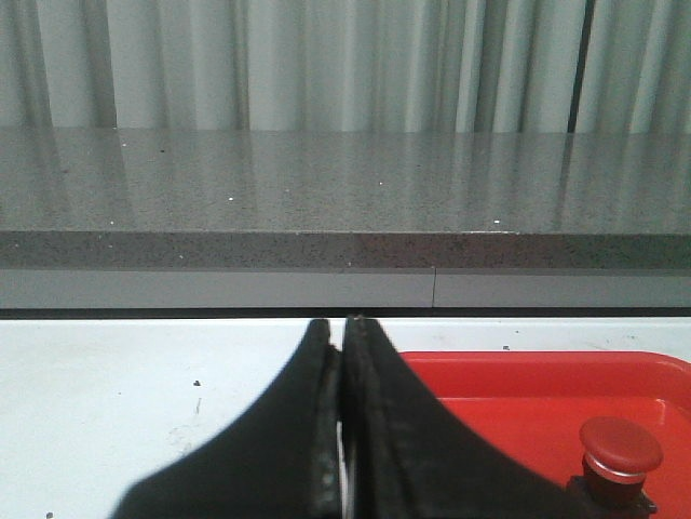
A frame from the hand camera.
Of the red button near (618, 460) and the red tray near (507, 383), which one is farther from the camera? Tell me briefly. The red tray is the more distant one.
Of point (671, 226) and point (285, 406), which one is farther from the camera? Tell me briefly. Point (671, 226) is the more distant one.
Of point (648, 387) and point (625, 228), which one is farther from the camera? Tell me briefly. Point (625, 228) is the more distant one.
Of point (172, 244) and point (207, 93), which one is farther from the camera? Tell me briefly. Point (207, 93) is the more distant one.
